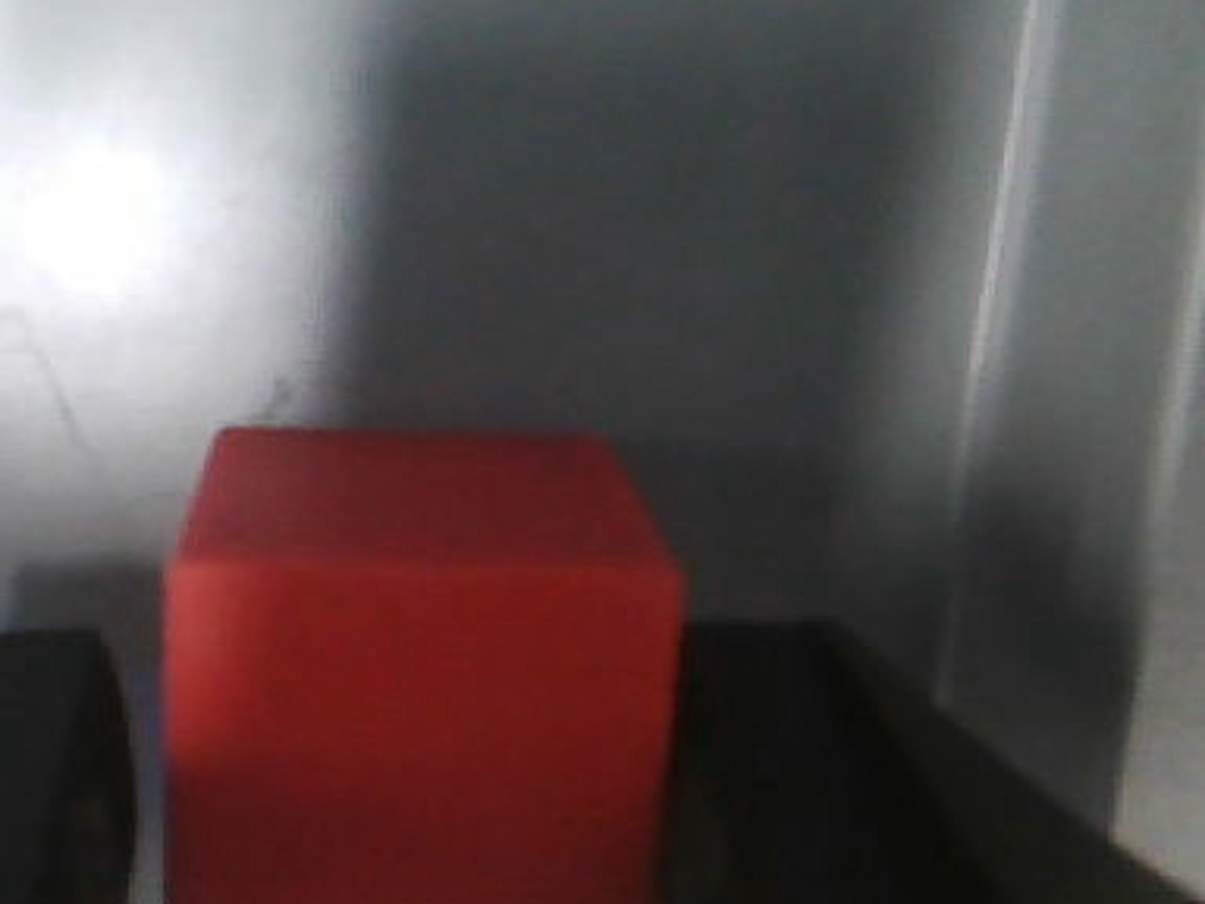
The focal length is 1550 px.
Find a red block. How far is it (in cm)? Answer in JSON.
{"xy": [428, 623], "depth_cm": 10.5}
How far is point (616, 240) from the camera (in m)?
0.130
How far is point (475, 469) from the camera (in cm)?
12.5
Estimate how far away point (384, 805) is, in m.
0.107
